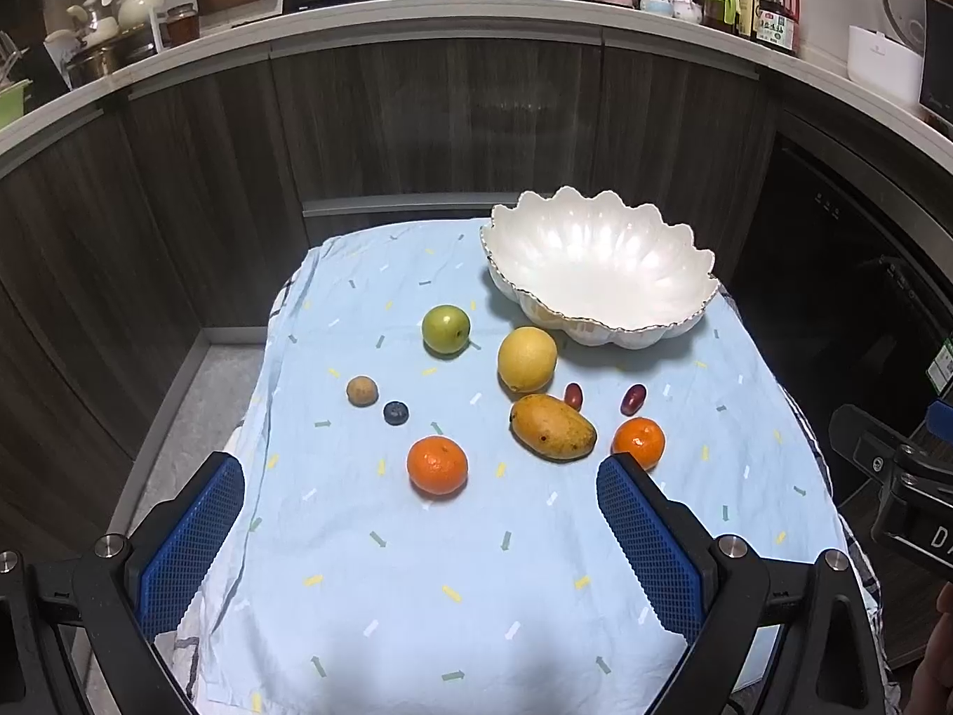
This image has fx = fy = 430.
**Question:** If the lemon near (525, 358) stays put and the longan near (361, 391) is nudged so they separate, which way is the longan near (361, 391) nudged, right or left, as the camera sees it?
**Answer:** left

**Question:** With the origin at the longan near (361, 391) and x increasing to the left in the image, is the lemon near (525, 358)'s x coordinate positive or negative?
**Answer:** negative

